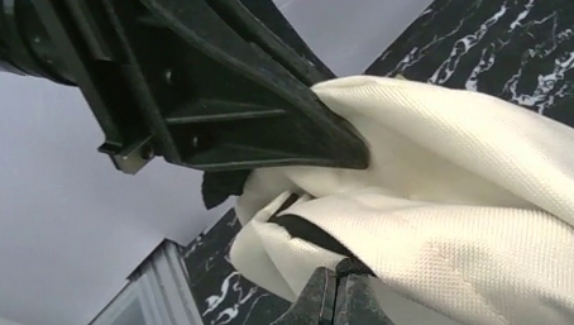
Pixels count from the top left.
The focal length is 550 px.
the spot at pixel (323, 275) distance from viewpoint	5.2 inches
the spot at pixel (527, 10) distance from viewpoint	26.4 inches
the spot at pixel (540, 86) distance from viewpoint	23.7 inches
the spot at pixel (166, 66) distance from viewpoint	8.5 inches
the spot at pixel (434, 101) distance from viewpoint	6.1 inches
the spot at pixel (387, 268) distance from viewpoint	5.5 inches
